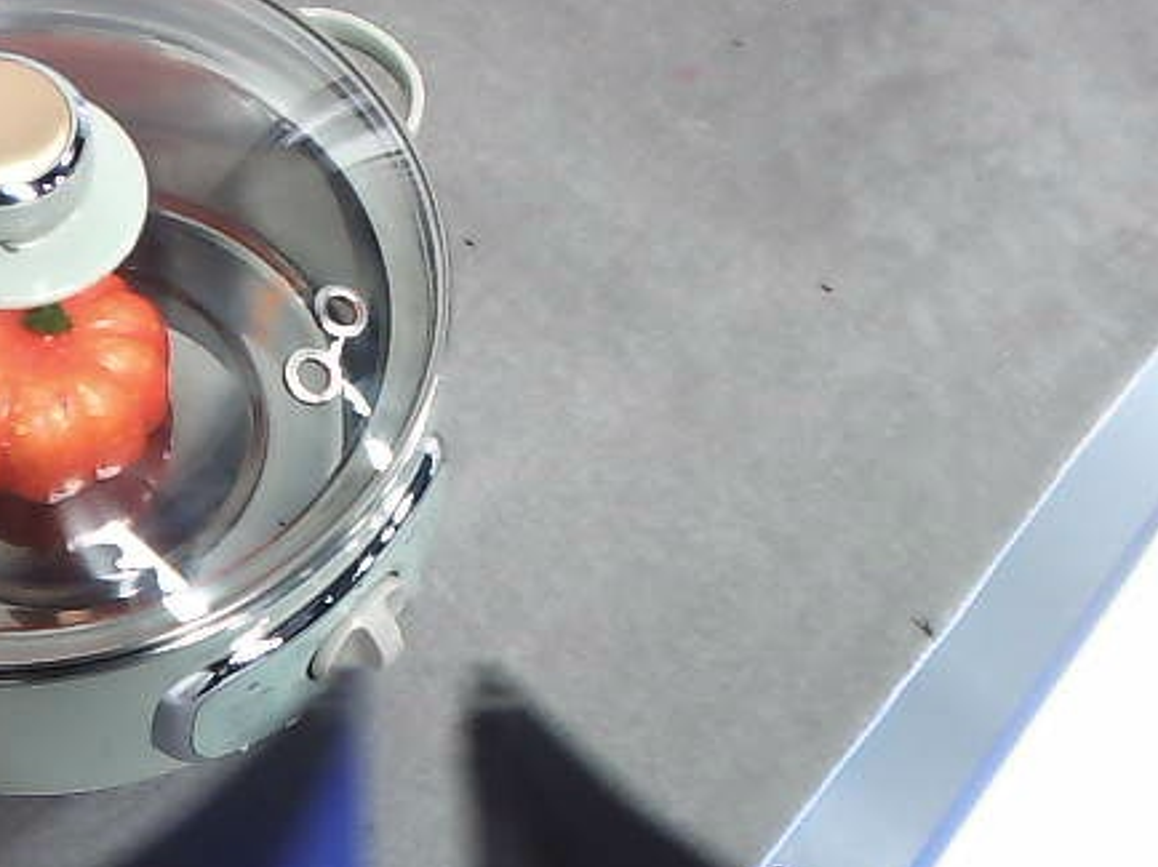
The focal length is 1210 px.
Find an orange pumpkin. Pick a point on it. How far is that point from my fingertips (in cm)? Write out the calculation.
Where the fingertips would meet: at (413, 705), depth ~ 13.3 cm
Orange pumpkin: at (36, 385), depth ~ 36.4 cm
Ahead = object depth - fingertip depth = 36.4 - 13.3 = 23.1 cm
Right of the fingertips ~ -11.3 cm
Down from the fingertips ~ -4.9 cm
Straight-line distance = sqrt(ahead**2 + right**2 + down**2) = sqrt(23.1**2 + (-11.3)**2 + (-4.9)**2) = 26.2 cm
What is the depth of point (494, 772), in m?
0.104
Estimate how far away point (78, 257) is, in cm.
31.5
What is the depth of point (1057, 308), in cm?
56.4
